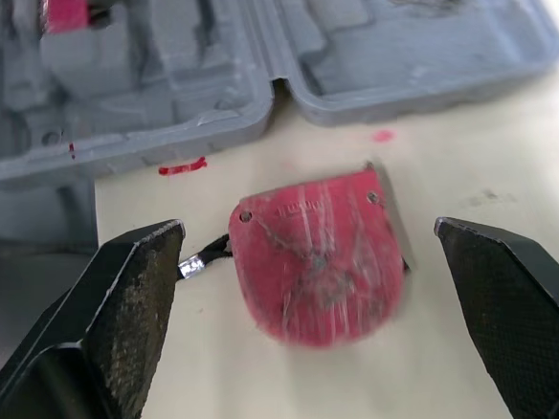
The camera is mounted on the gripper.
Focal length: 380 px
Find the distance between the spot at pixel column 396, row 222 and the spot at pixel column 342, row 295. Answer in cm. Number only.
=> 4.1
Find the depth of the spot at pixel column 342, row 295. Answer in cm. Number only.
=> 12.2
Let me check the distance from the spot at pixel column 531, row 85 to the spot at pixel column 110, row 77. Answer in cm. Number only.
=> 17.9
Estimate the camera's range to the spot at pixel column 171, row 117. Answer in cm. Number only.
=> 15.1
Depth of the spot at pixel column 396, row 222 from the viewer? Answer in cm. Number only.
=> 14.5
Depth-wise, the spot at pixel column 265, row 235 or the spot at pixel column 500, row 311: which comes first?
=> spot at pixel column 500, row 311
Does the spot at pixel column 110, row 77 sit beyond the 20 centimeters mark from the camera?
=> No
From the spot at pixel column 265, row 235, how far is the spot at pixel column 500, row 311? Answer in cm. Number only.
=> 7.4
